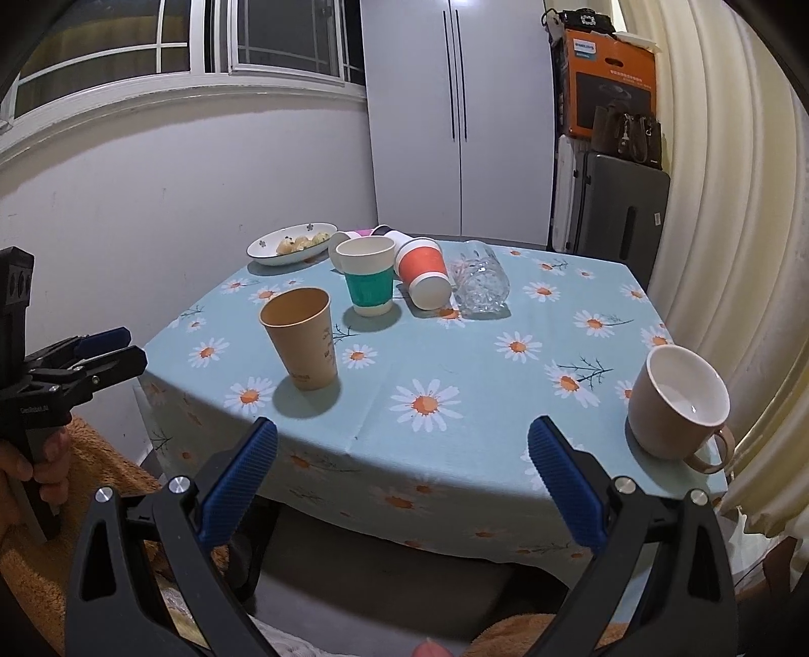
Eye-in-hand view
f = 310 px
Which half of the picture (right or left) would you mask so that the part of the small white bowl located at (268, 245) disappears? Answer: Left
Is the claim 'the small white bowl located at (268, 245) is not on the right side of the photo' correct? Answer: Yes
